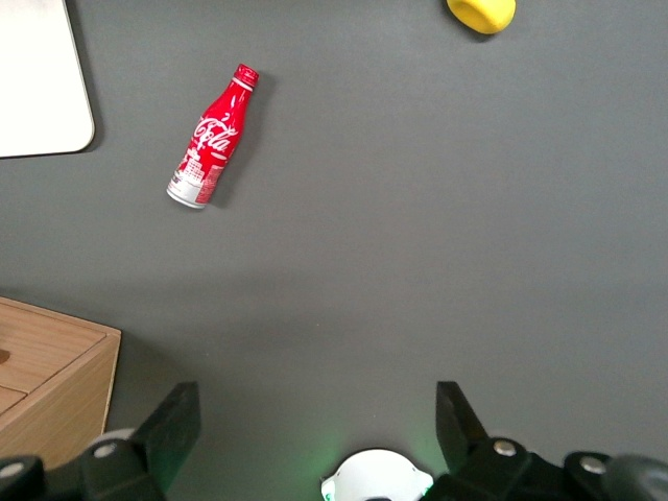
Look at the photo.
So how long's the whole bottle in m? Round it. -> 0.19 m
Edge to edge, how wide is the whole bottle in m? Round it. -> 0.05 m
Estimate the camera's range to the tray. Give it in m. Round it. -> 0.51 m
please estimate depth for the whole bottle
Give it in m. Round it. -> 0.48 m
